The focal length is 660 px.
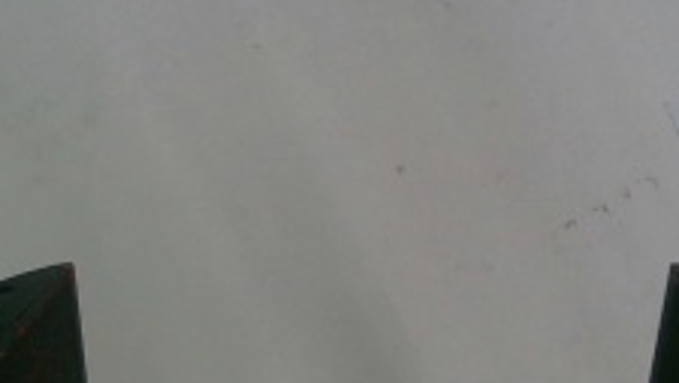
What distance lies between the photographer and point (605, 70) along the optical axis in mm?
218

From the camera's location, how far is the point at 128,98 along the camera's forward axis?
0.207 metres

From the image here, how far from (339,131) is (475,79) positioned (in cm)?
4.6

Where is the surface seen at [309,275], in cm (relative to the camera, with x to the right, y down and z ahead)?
(-1.0, 2.7, 20.8)

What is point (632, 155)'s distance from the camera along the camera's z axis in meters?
0.217

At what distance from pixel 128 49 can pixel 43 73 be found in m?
0.028

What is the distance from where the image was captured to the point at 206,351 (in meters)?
0.205

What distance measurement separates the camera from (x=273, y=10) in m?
0.211

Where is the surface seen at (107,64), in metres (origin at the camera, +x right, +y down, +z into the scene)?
(-0.073, -0.040, 0.207)

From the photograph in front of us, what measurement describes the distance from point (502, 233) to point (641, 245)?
0.149ft

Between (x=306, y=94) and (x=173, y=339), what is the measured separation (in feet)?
0.290

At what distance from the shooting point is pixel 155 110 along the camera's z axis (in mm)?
207

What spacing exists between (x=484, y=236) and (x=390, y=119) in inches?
1.89

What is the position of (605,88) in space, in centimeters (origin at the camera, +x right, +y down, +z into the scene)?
(8.4, -3.2, 21.7)

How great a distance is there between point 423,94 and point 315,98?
0.113 ft

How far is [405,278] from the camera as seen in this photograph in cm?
21.0

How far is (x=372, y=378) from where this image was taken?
0.681ft

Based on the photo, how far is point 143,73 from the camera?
0.680ft
